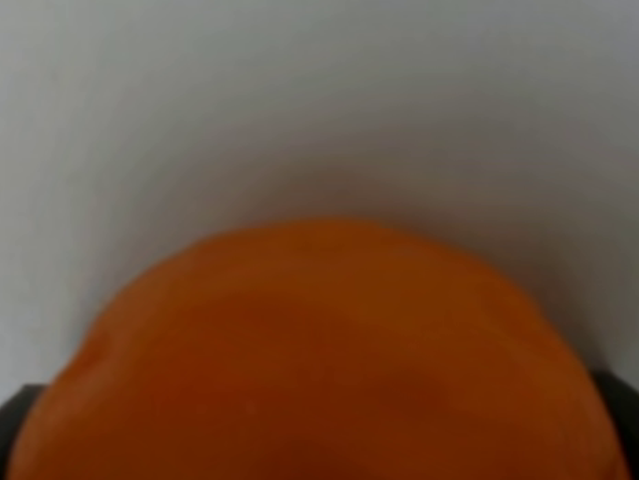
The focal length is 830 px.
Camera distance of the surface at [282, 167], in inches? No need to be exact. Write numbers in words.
four inches
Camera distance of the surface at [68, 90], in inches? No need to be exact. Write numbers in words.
four inches
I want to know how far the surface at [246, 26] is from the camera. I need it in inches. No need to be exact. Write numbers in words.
four inches
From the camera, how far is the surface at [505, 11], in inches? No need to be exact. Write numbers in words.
four inches
